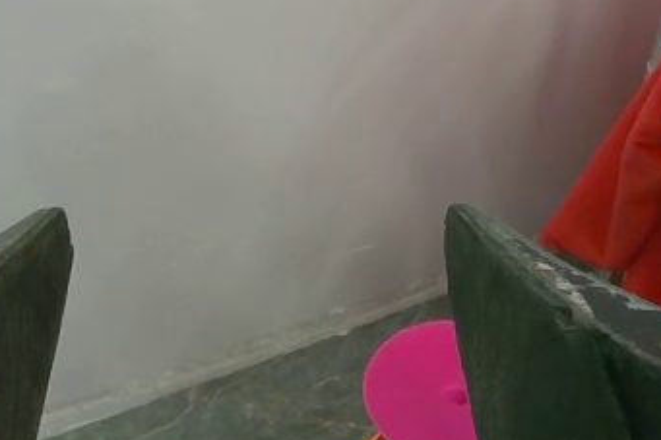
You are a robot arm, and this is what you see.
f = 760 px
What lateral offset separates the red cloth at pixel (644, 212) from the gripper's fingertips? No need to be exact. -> 23 cm right.
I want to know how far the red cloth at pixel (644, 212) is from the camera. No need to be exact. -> About 44 cm.
